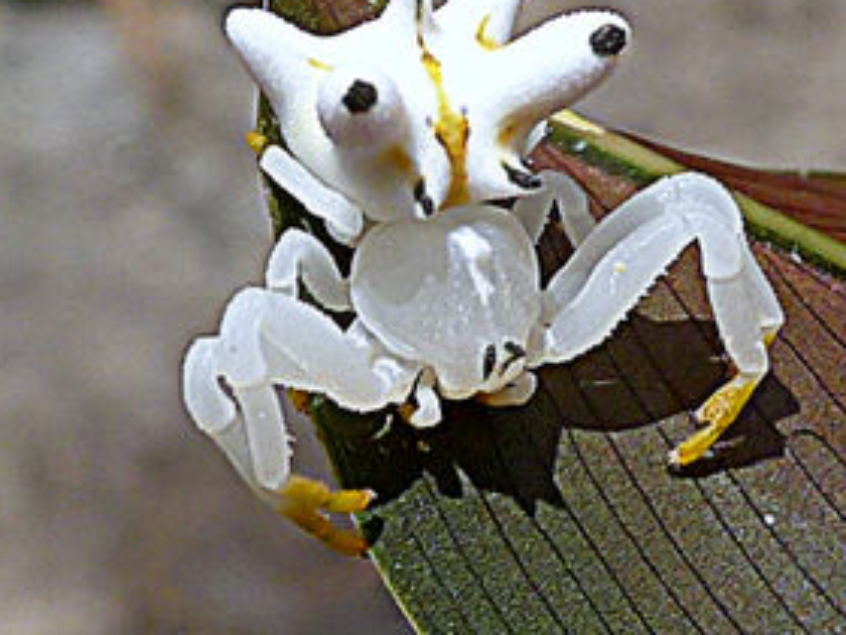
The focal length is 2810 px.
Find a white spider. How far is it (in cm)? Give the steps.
Location: (445, 231)
Endpoints: (185, 394), (626, 37)
Size in the image = sqrt((626 - 185)**2 + (394 - 37)**2) = 567 px
Physical size ~ 1.4 cm
Distance = focal length * physical size / size in the image = 2810 * 1.4 / 567 = 6.9 cm
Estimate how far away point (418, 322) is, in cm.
7.0
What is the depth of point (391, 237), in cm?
7.0
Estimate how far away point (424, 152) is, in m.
0.067
